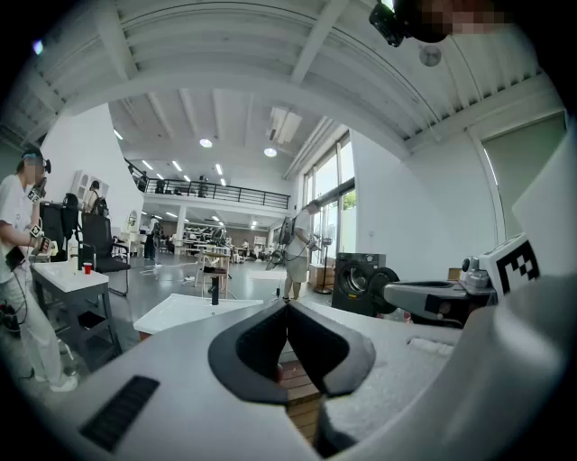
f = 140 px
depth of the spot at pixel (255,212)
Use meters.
Somewhere near 6.060 meters.
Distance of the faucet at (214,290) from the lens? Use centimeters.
The depth is 69.3 centimeters.
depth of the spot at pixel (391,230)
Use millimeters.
About 1914 millimeters from the camera.
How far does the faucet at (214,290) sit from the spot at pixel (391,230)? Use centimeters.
The distance is about 247.1 centimeters.
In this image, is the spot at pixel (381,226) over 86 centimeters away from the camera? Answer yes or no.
yes
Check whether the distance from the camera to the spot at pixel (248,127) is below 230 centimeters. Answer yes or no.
no
